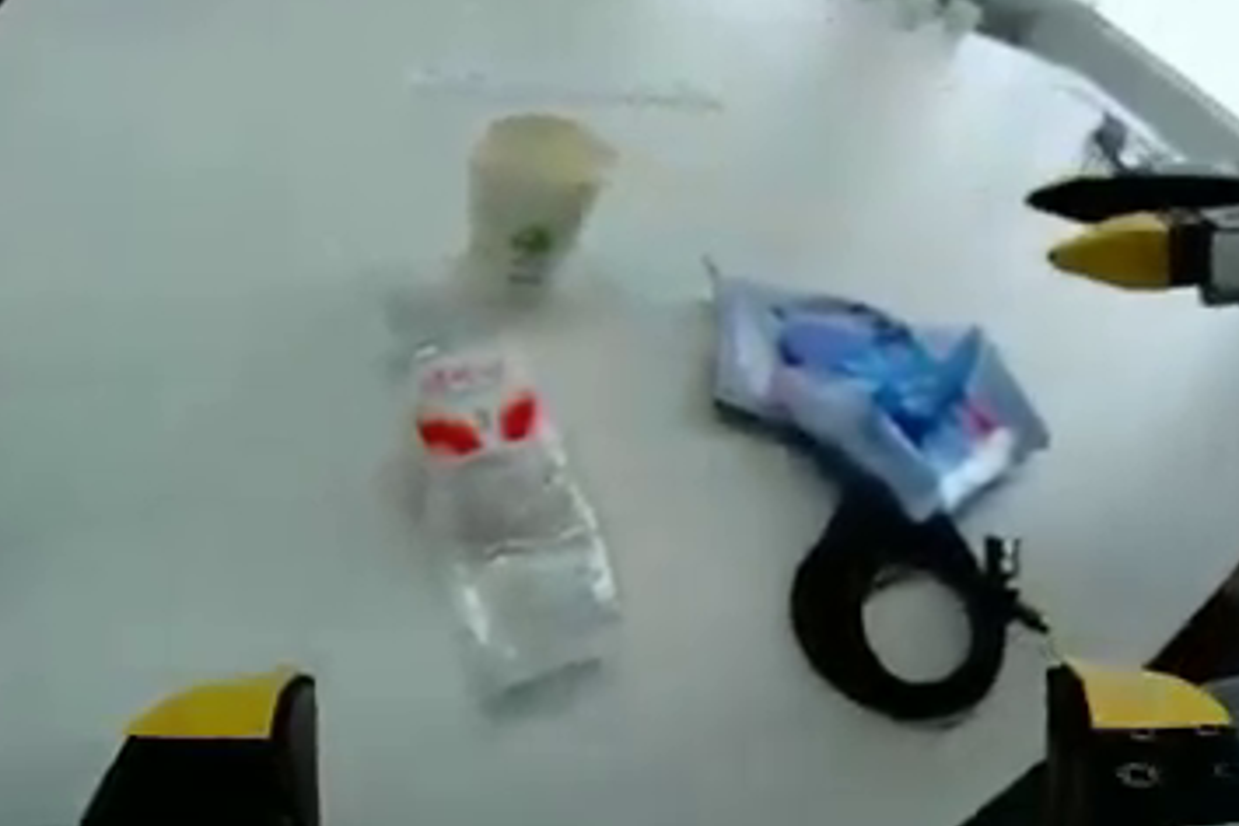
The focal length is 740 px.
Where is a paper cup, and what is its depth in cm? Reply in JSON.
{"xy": [526, 201], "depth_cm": 33.6}
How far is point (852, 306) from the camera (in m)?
0.466
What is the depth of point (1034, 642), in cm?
31.7
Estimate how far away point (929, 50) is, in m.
1.157
